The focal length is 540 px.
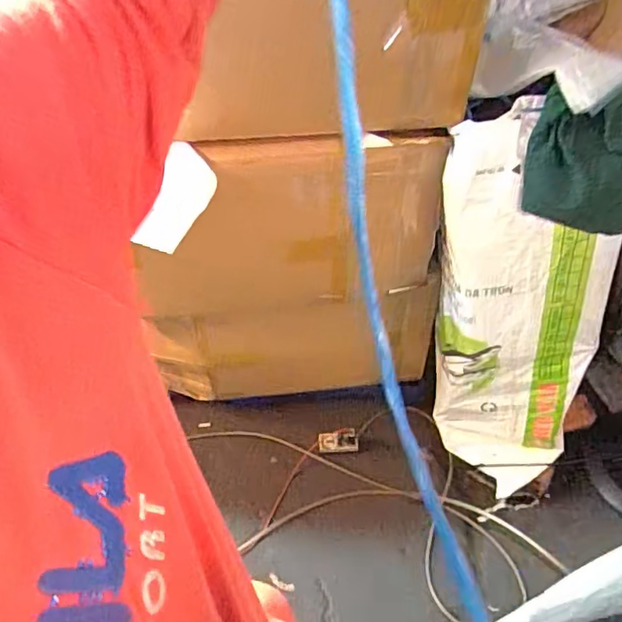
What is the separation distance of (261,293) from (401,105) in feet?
1.731

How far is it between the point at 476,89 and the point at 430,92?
0.519 feet

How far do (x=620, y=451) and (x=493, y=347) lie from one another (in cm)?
71.8

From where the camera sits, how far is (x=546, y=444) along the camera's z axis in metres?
1.445

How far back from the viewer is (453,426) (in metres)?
1.469

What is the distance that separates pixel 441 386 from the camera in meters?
1.349

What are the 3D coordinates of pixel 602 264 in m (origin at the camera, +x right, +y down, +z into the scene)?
(0.585, -0.092, 1.109)

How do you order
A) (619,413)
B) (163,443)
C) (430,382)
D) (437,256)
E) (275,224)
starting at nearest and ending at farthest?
(163,443) → (275,224) → (437,256) → (430,382) → (619,413)

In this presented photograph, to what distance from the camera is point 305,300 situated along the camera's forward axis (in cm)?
129.8

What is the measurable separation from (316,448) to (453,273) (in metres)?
0.611

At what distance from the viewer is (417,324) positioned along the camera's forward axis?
4.727 ft

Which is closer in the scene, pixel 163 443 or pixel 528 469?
pixel 163 443

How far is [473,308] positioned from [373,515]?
584mm

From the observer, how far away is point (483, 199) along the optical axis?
104.2 centimetres

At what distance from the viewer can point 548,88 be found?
953 millimetres

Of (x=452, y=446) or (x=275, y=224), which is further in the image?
(x=452, y=446)

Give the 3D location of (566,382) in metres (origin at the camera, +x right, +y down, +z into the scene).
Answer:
(0.605, 0.170, 1.293)

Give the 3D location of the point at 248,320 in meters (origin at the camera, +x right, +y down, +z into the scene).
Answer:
(-0.159, 0.024, 1.352)

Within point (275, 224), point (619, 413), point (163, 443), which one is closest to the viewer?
point (163, 443)

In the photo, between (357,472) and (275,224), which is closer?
(275,224)

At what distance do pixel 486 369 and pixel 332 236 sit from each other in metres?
0.478

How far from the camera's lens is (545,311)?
118.1cm

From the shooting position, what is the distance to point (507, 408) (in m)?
1.357
